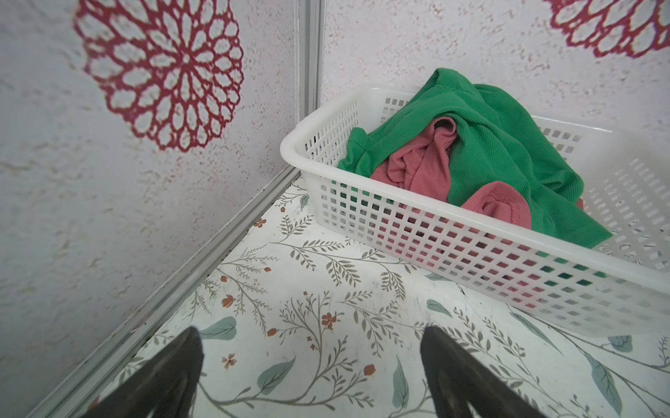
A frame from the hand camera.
Camera-to-spot at pixel (551, 93) range?
A. 577 mm B. 1069 mm C. 311 mm D. 168 mm
C
Camera-to-spot at pixel (292, 272) range?
A. 157 mm B. 249 mm
B
Camera-to-spot at pixel (207, 110) range?
A. 79 mm B. 42 mm C. 273 mm D. 147 mm
C
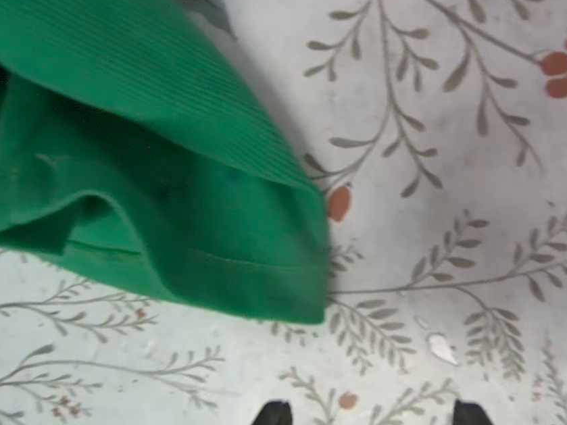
Camera-to-spot at pixel (310, 380) range?
A. 1056 mm B. 297 mm C. 560 mm D. 158 mm
D
Camera-to-spot at pixel (34, 281) range?
A. 111 mm B. 201 mm C. 61 mm
B
Camera-to-spot at pixel (380, 153) range?
A. 139 mm B. 587 mm C. 286 mm
A
